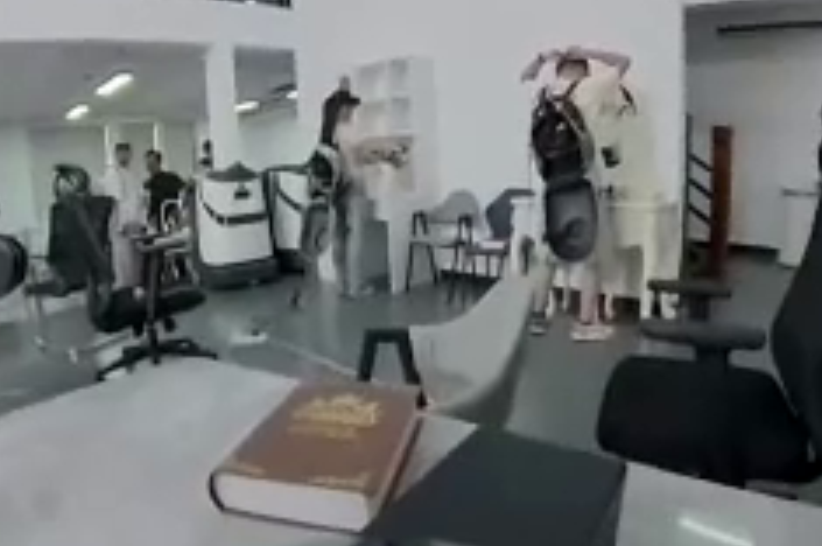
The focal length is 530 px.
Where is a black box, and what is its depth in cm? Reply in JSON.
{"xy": [515, 502], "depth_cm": 34.5}
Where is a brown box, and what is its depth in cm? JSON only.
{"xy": [320, 453], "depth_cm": 48.8}
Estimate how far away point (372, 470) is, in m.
0.46
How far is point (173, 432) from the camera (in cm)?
63.3
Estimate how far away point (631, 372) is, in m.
1.44
